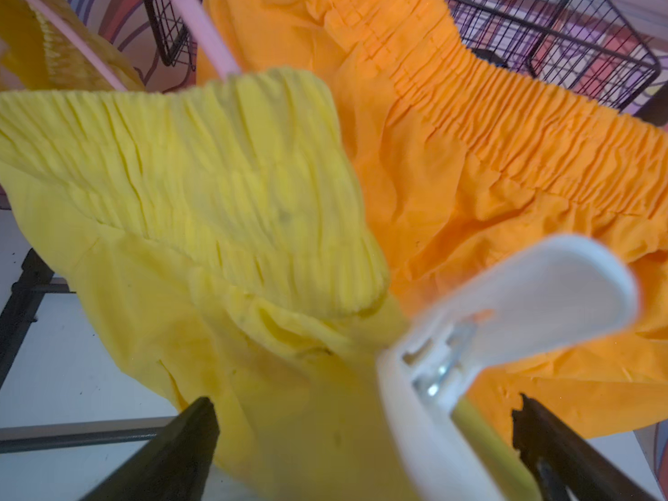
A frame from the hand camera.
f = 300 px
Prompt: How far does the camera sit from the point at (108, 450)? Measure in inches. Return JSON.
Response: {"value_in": 16.0}

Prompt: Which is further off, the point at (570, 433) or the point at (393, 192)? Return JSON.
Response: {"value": "point at (393, 192)"}

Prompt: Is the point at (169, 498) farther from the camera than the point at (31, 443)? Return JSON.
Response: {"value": false}

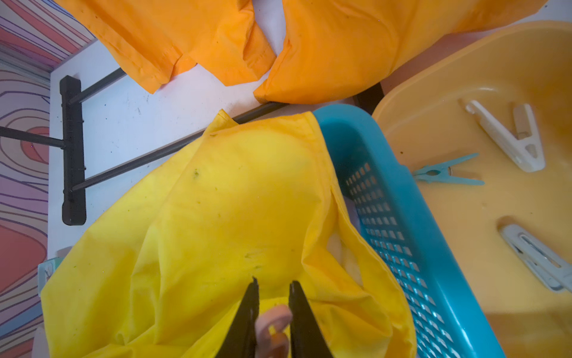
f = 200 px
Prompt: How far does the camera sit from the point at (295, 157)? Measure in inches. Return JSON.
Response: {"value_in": 5.6}

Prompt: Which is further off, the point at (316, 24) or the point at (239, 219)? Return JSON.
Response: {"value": "point at (316, 24)"}

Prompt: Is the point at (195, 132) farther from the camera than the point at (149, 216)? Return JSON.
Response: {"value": true}

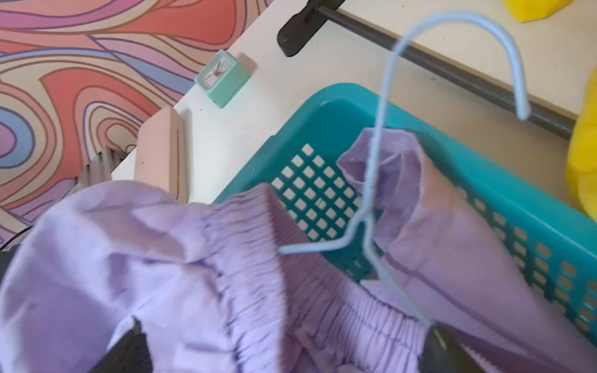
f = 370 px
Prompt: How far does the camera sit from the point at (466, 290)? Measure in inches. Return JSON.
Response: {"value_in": 7.0}

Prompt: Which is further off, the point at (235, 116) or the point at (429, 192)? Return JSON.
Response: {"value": "point at (235, 116)"}

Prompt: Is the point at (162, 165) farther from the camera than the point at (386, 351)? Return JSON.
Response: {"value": true}

